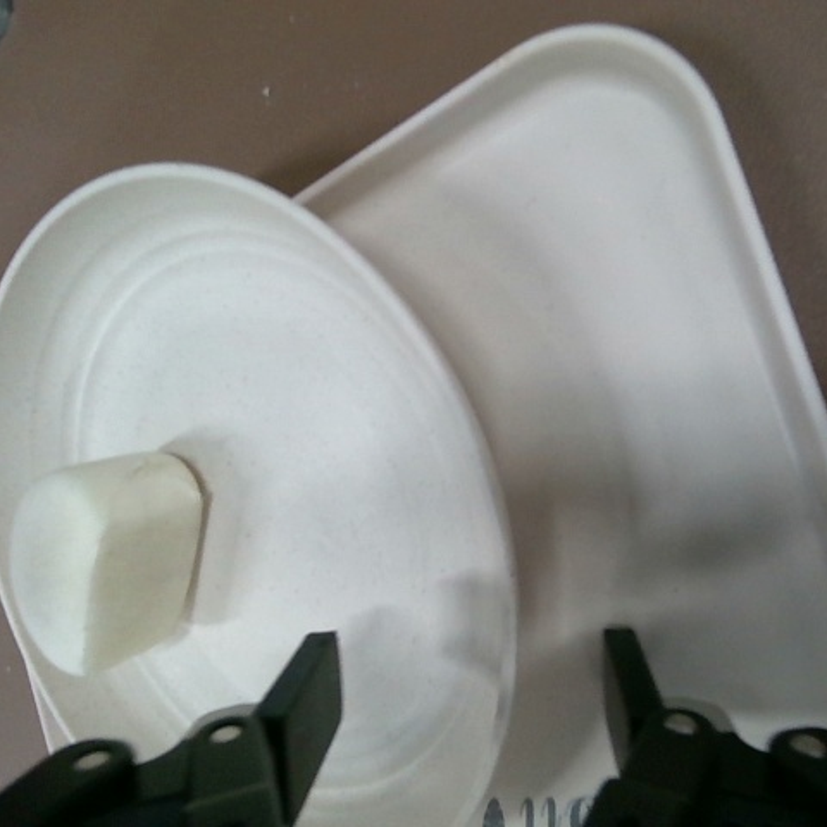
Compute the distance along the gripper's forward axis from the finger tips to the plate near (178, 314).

1.9 inches.

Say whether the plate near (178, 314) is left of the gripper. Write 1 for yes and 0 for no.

1

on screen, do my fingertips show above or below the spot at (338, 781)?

Above.

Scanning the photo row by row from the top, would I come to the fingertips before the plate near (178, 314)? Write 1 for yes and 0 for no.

0.

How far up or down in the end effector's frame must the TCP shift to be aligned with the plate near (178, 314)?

3.4 inches up.

